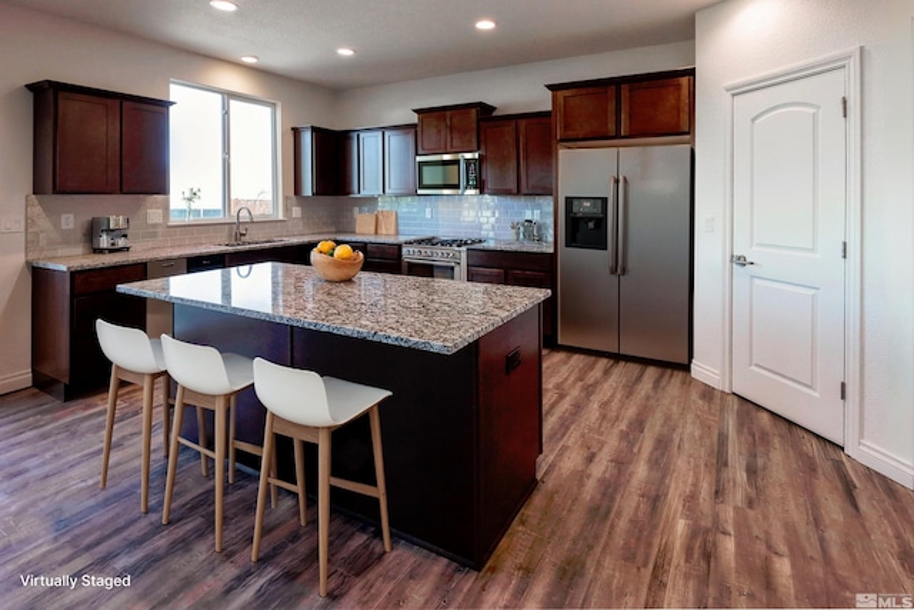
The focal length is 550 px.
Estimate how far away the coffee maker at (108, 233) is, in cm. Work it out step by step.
Endpoints: (90, 233), (128, 233)
Physical size ≈ 29.6 cm
Apparent size = 128 - 90 = 38 px
Distance from the camera = focal length × physical size / apparent size = 550 × 29.6 / 38 = 428.4 cm
